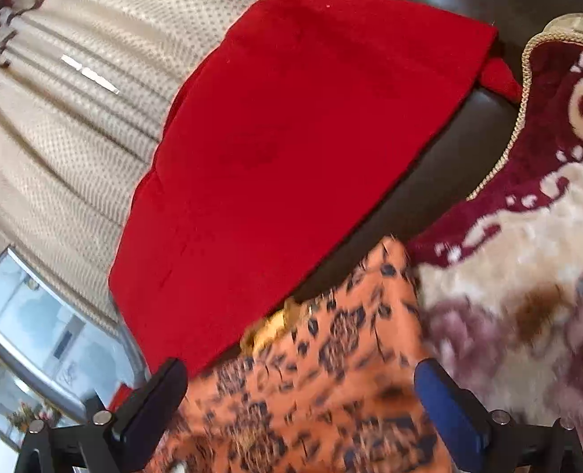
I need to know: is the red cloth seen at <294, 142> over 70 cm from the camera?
no
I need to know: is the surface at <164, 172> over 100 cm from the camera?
no
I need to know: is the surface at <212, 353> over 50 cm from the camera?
yes
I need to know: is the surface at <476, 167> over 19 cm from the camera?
yes
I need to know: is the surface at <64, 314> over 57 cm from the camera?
yes
